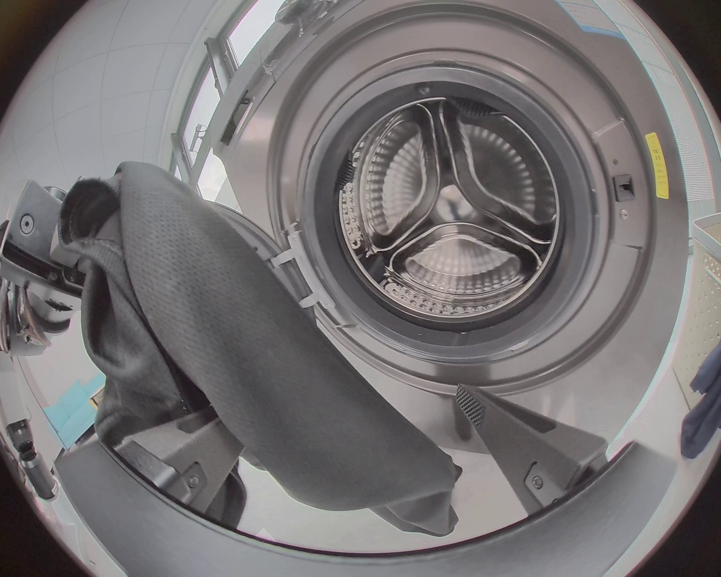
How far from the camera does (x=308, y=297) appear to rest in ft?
0.996

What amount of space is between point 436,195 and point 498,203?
138 mm

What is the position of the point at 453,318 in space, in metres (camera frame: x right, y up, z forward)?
(0.143, -0.047, 0.282)

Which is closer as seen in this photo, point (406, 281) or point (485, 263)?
point (485, 263)

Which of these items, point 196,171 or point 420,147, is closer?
point 420,147

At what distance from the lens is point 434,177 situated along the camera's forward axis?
382 mm

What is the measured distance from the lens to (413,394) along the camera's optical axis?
0.305 metres

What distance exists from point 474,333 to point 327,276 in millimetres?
221

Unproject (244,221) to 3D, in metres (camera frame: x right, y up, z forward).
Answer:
(-0.170, 0.098, 0.252)

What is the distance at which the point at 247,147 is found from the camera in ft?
0.784

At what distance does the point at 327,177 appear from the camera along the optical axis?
23.1cm

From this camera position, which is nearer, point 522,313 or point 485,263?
point 522,313

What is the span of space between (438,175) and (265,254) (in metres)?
0.384

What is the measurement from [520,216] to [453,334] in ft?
1.039

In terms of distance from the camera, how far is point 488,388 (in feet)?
0.719

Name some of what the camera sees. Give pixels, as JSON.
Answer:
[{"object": "garment", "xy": [247, 339]}]

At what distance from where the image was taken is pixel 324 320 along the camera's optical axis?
34.3 centimetres

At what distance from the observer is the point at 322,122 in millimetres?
178
